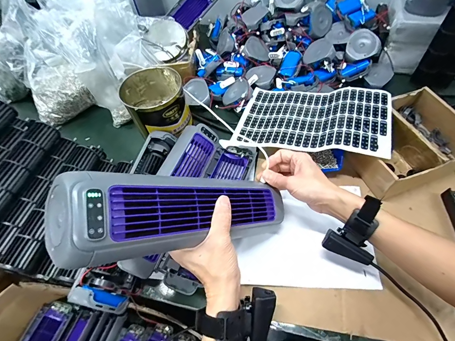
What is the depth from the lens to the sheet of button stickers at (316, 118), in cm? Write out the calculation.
Opposite edges: (219, 142), (391, 154)
Real size across the view ≈ 35.6 cm
Size in the image = √((391 - 219)² + (154 - 142)²) = 172 px
Focal length ≈ 260 px
Distance = focal length · real size / size in the image = 260 · 35.6 / 172 = 53.8 cm
